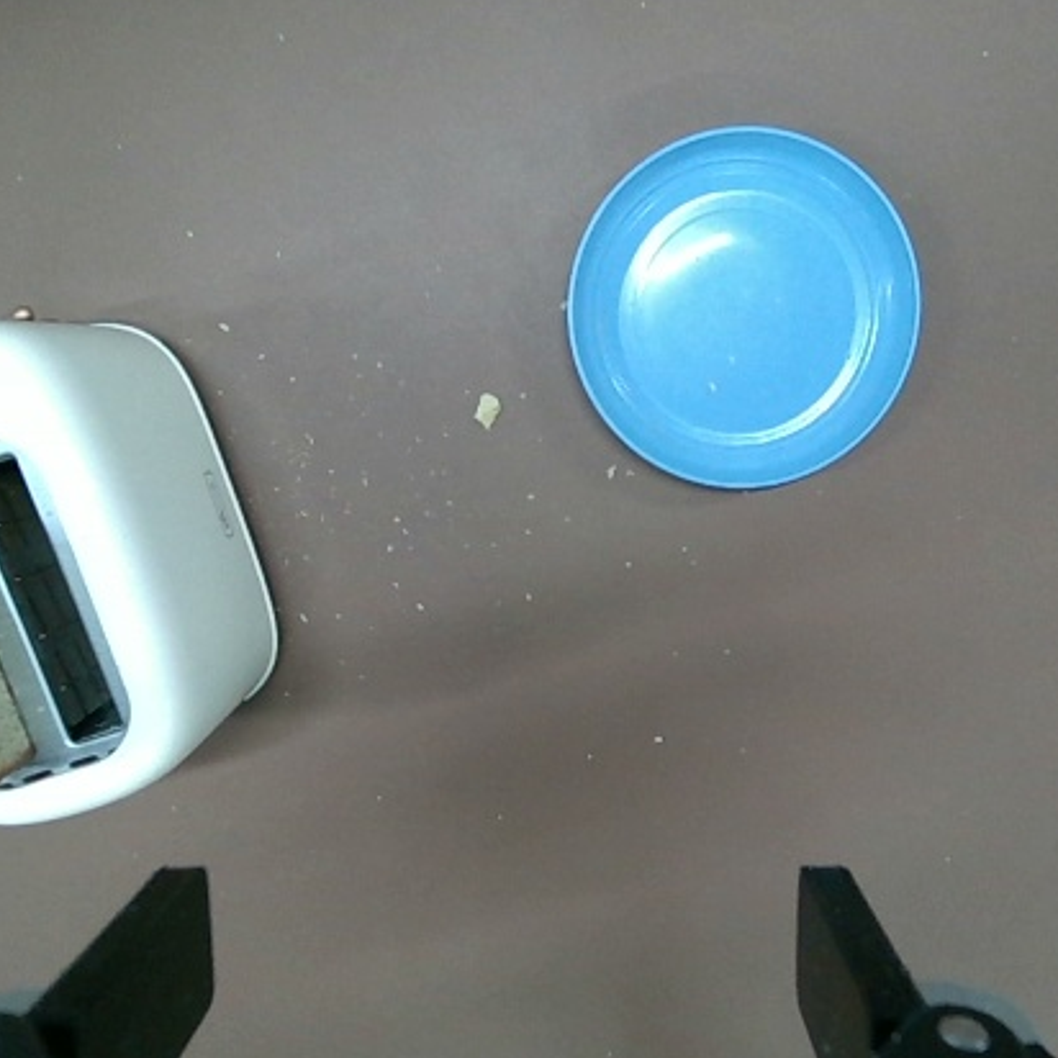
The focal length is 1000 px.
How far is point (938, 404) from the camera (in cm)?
58.9
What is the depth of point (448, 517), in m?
0.589
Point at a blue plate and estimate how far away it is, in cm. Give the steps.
Location: (743, 294)
Opposite edges: (743, 127), (743, 486)
Size in pixels = 486 - 127 = 359 px
Actual size ≈ 20.0 cm
Depth = focal length · actual size / size in pixels = 1000 · 20.0 / 359 = 55.7 cm
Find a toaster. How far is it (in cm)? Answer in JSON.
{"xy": [57, 442], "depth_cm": 41.9}
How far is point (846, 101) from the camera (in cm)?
56.4
